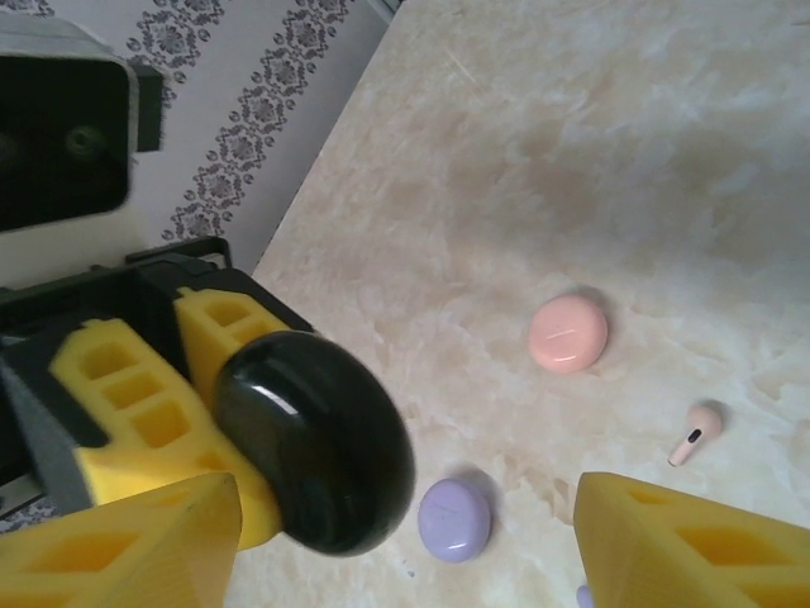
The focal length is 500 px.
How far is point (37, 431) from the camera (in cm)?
10.7
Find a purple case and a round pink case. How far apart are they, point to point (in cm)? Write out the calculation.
Purple case: at (456, 518), depth ≈ 30.0 cm
Round pink case: at (568, 333), depth ≈ 29.7 cm
Offset across the image ≈ 13.0 cm
Depth offset = 30.0 − 29.7 = 0.3 cm
Straight-line distance = √(offset across the image² + depth offset²) = √(13.0² + 0.3²) = 13.0 cm
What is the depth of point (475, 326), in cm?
37.3
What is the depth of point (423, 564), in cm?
32.5
